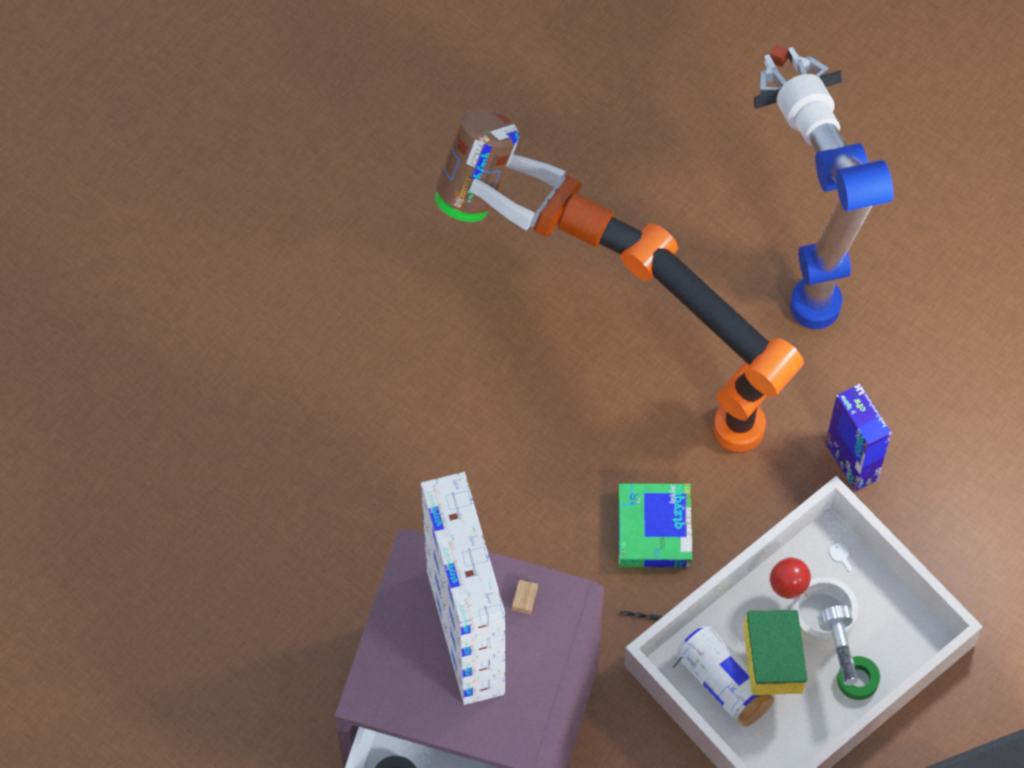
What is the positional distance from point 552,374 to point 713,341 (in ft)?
0.805

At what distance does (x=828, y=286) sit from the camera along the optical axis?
176.23 inches

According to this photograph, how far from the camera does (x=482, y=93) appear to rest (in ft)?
15.549

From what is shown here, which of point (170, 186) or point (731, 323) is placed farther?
point (170, 186)

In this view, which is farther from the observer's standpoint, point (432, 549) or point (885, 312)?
point (885, 312)

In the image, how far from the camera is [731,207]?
465.5 centimetres

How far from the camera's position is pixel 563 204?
4.387 meters

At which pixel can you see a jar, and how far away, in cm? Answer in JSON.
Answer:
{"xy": [723, 675], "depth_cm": 427.2}

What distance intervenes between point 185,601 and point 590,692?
0.594 m

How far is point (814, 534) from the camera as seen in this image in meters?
4.428

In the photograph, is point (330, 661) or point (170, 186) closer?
point (330, 661)

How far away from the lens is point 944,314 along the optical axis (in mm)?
4579

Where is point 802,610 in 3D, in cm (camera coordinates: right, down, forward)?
(41.4, 32.3, 437.9)

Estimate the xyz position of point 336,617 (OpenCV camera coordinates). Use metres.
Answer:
(-0.250, 0.333, 4.377)

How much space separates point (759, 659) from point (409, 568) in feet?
1.737

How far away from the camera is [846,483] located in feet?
14.647

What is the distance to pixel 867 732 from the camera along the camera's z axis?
428.0cm

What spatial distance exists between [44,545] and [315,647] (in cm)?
42.4
